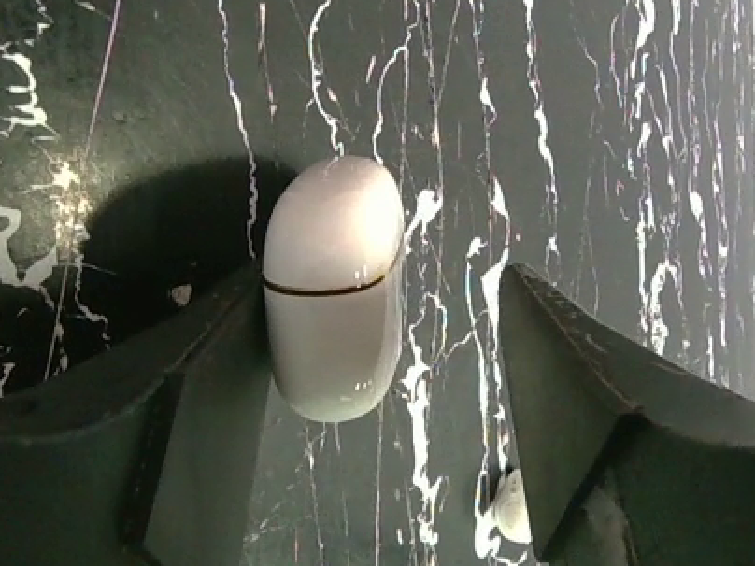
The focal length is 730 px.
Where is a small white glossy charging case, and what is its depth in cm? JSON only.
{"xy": [337, 228], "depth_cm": 12.9}
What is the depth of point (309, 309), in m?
0.13
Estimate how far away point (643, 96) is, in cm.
34.9
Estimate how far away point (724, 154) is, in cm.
48.4
